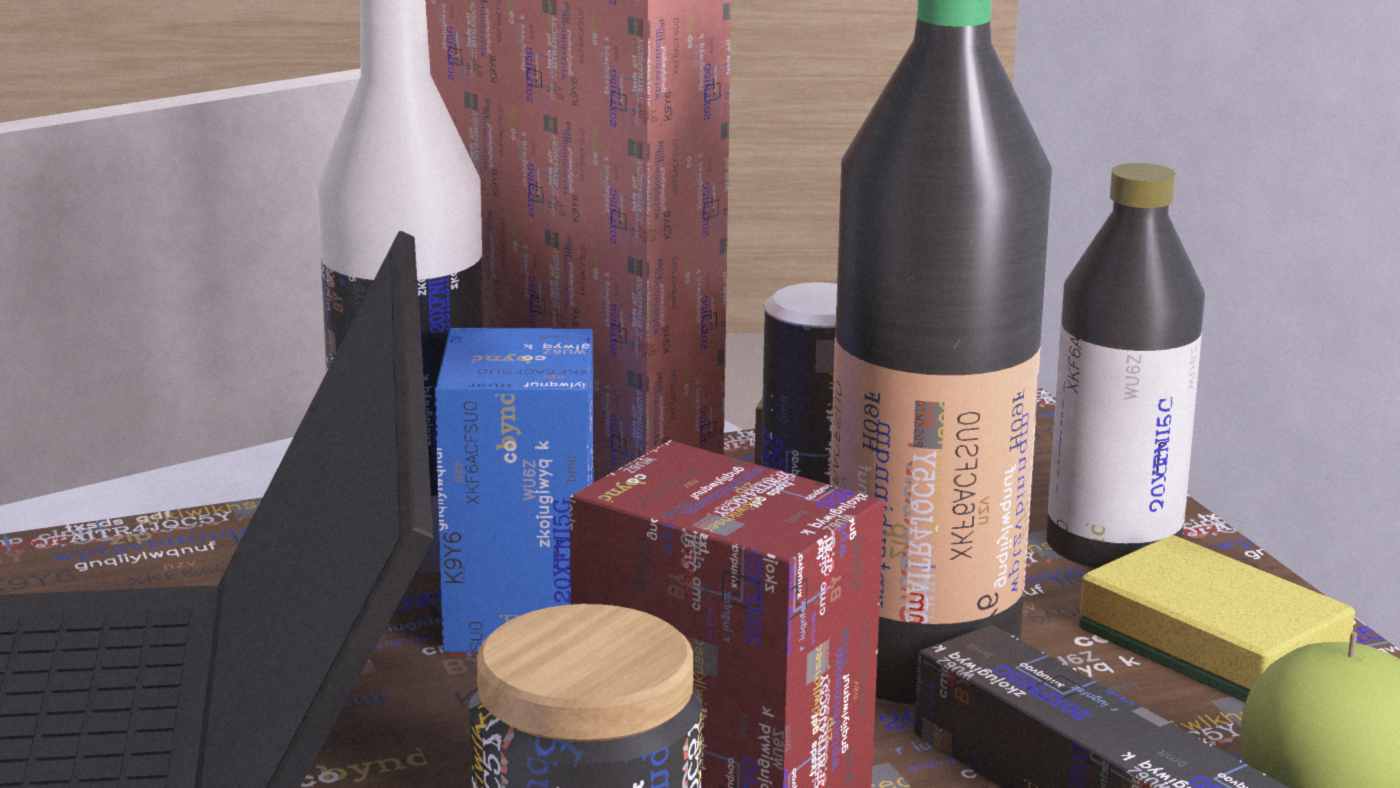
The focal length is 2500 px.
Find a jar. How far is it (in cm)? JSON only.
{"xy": [585, 702], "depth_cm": 78.0}
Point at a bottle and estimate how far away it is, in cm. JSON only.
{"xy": [1126, 379], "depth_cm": 118.3}
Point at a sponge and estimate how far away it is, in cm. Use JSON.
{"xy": [1206, 613], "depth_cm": 111.6}
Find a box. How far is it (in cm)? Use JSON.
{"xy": [509, 472], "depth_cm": 110.0}
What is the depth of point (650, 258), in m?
1.149
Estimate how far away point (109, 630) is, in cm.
112.2
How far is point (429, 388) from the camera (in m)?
1.175
